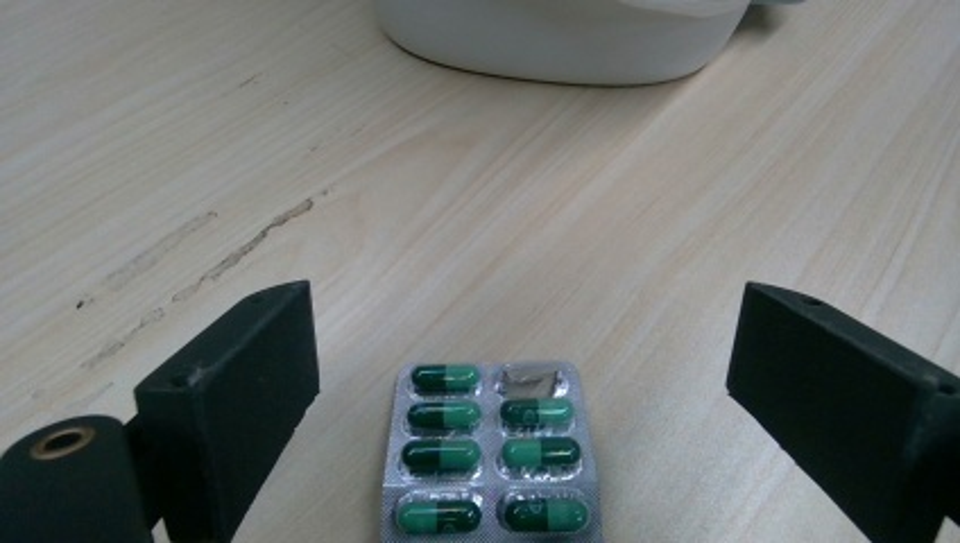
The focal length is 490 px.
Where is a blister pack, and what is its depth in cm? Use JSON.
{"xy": [492, 464], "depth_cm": 13.6}
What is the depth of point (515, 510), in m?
0.125
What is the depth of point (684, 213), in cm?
19.1
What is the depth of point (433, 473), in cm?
13.3
